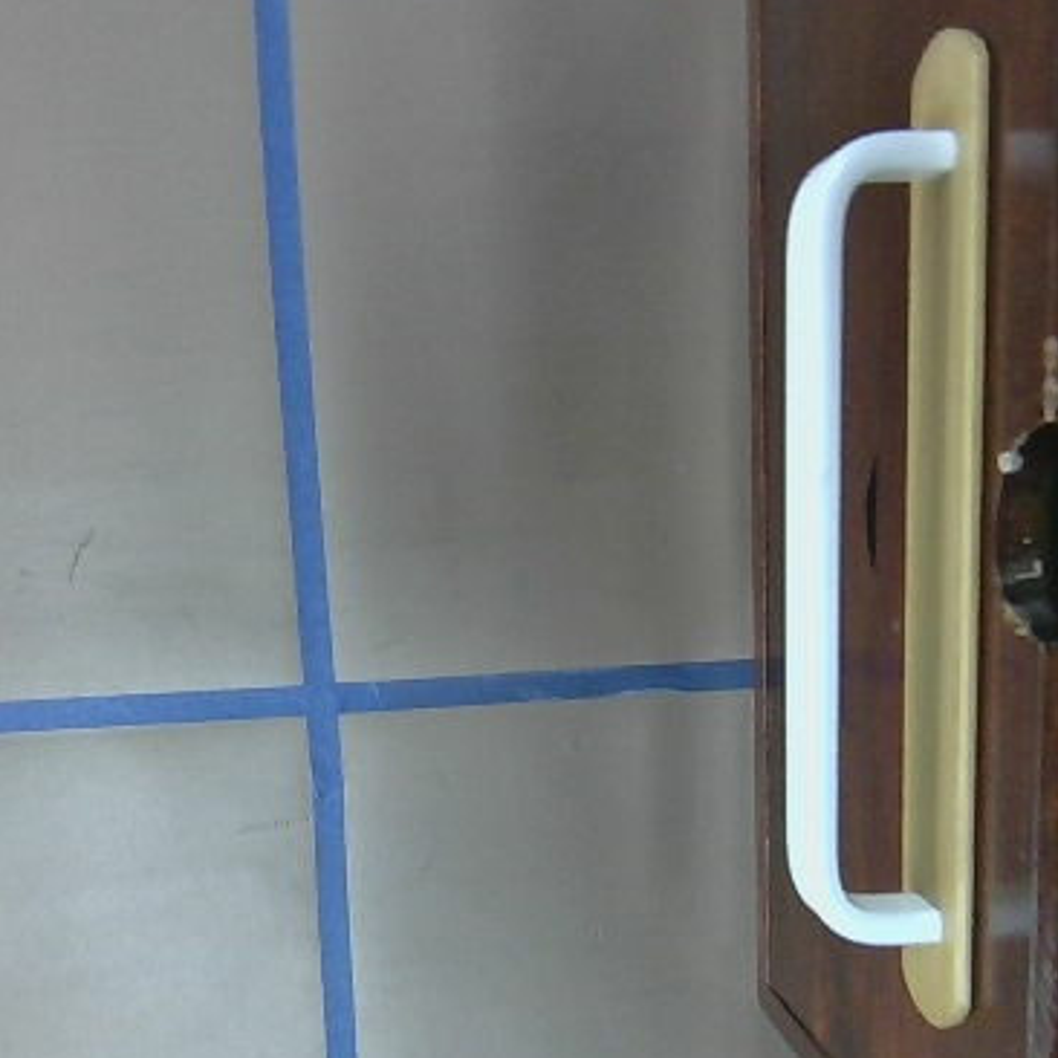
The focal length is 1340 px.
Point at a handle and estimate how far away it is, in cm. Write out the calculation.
Pixel: (940, 154)
Edge pixels: (872, 942), (887, 133)
Size in pixels = sqrt((887 - 872)^2 + (942 - 133)^2) = 809 px
True size: about 16.5 cm
Distance from the camera = focal length * true size / size in pixels = 1340 * 16.5 / 809 = 27.3 cm
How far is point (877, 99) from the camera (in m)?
0.312
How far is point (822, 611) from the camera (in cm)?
28.1
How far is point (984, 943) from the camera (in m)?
0.281
